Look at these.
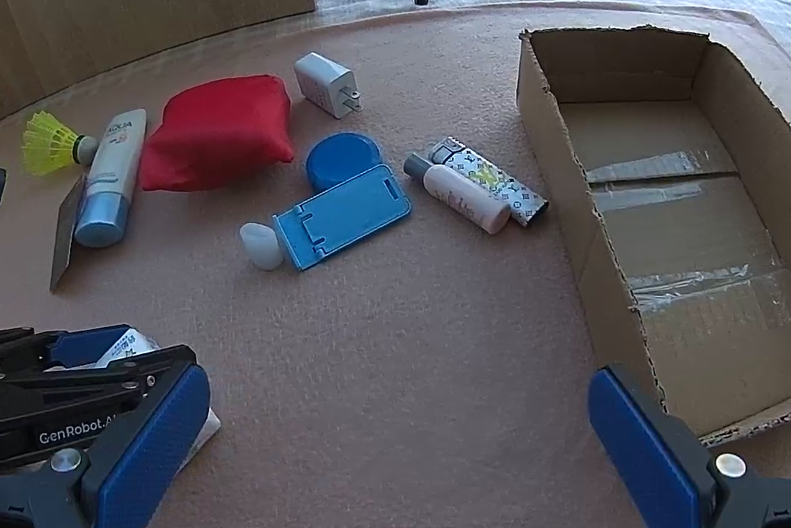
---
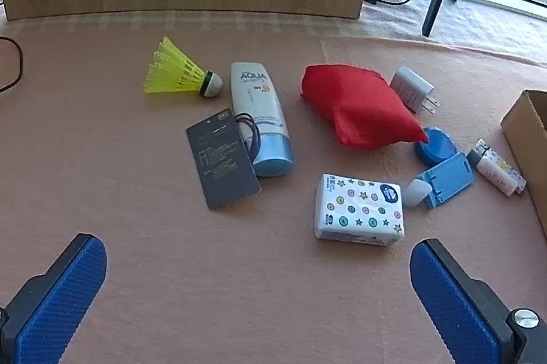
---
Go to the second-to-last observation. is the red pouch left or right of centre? left
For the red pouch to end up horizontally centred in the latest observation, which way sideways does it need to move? left
